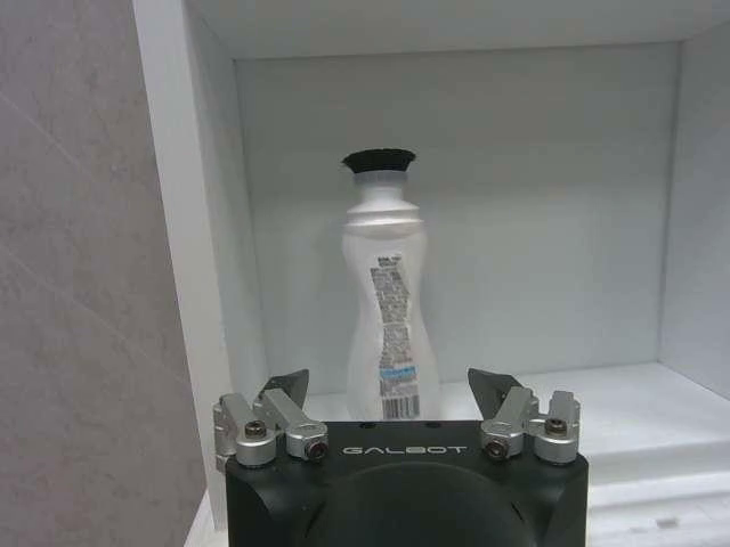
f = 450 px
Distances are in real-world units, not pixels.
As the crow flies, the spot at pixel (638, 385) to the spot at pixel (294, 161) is 25.3 cm.
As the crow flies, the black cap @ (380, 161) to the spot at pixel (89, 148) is 17.2 cm.
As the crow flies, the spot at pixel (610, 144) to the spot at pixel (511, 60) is 8.2 cm.
